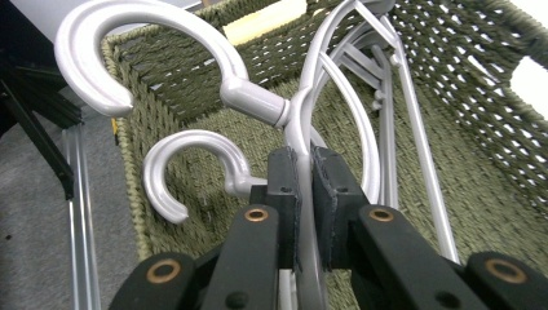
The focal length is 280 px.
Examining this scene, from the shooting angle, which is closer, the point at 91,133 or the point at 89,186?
the point at 89,186

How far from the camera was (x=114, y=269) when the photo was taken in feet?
2.86

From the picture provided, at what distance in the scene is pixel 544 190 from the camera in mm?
202

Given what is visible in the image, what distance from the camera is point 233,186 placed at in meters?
0.18

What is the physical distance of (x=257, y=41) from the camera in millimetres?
268

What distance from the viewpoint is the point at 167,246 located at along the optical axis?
0.16 m

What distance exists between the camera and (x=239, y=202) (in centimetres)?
25.6

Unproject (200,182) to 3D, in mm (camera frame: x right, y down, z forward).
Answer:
(-70, 28, 270)

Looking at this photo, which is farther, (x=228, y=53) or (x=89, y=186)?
(x=89, y=186)

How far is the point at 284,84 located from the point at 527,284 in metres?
0.28

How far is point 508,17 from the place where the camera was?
0.17m

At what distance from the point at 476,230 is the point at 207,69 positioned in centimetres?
26.8

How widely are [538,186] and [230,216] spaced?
241 mm

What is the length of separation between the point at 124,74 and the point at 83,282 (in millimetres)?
934

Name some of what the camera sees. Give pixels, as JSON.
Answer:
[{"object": "grey hanger", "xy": [304, 129]}]

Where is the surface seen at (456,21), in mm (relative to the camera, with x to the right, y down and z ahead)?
(139, -100, 209)

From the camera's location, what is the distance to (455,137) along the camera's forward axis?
9.94 inches

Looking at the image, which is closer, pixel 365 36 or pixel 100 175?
pixel 365 36
